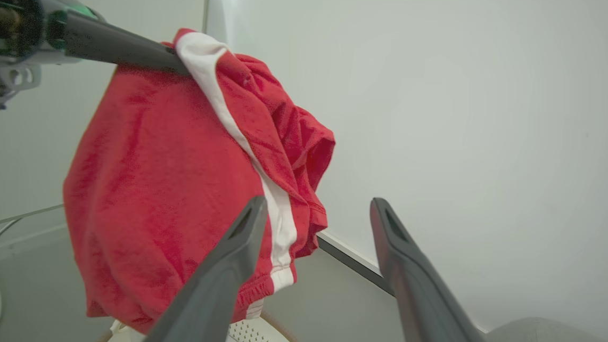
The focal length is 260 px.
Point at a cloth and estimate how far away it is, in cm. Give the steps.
Location: (200, 141)
Endpoints: (134, 327), (262, 63)
Span in the image = √((262 − 134)² + (327 − 63)²) = 293 px
Actual span ≈ 18.5 cm
Distance = focal length × actual span / span in the image = 260 × 18.5 / 293 = 16.4 cm
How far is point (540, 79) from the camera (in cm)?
48.9
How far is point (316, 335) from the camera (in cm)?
64.7
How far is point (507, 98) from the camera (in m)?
0.53
